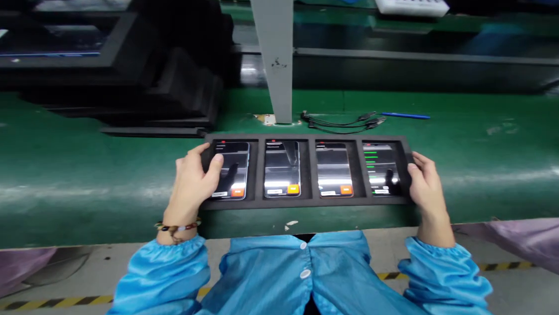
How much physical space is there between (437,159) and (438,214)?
22.4 centimetres

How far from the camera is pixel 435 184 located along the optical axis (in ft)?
0.86

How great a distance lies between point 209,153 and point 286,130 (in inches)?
7.72

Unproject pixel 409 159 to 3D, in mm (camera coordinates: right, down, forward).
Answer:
(314, 4, 333)

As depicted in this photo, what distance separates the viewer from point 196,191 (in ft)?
0.99

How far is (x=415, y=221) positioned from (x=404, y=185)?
0.11 m

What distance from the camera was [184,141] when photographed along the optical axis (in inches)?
16.92

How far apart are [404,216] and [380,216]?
0.06 metres

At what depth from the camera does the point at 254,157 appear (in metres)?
0.38

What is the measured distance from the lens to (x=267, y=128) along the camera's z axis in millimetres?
417

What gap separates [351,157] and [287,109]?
0.21 meters

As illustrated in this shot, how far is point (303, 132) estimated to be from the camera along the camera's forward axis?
1.317 feet

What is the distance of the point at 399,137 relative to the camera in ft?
1.18

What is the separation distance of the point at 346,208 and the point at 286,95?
0.33 m

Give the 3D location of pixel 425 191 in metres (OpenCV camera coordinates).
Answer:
(0.281, 0.087, 0.257)

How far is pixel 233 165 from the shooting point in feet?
1.33

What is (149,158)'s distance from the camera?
418 mm

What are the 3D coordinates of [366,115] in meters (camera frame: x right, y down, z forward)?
(0.243, -0.155, 0.406)
